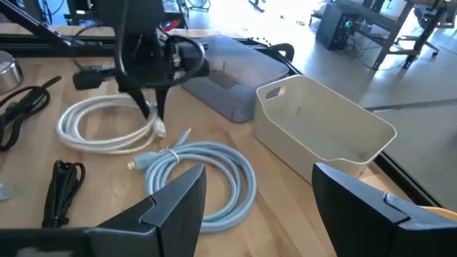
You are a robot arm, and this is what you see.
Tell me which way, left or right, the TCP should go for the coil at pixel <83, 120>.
left
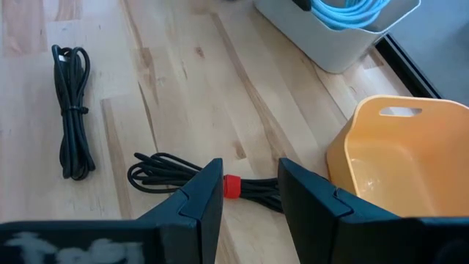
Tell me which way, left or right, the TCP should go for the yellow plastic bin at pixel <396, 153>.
right
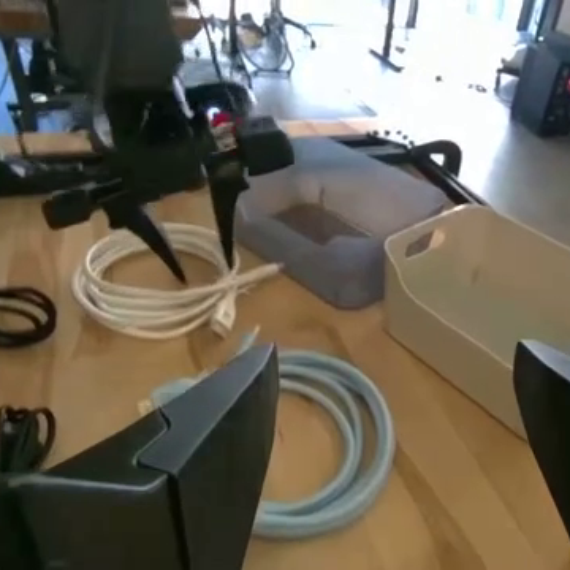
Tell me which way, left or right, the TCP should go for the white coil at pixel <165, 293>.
left
